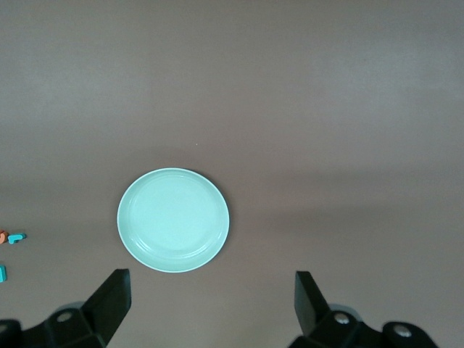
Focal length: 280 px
* **the plate at x=172, y=213_width:** 20 cm
* **the plate at x=172, y=213 depth from viewpoint:** 52 cm
